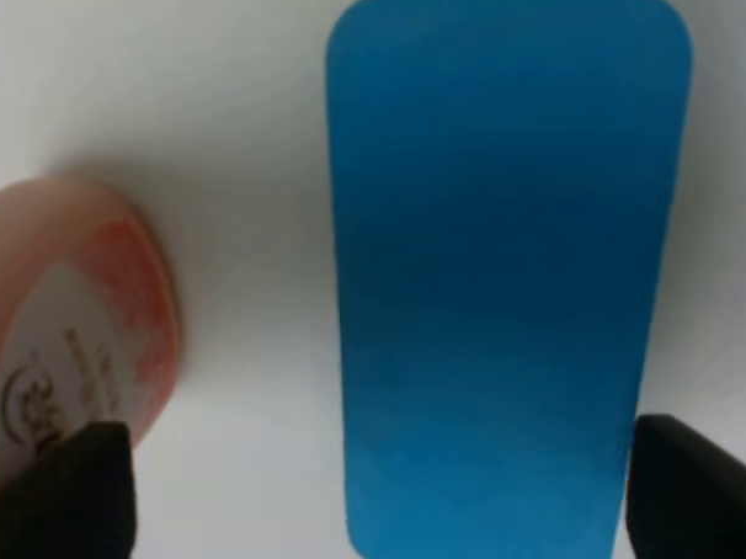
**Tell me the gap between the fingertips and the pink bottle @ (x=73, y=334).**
Approximately 0.053 m

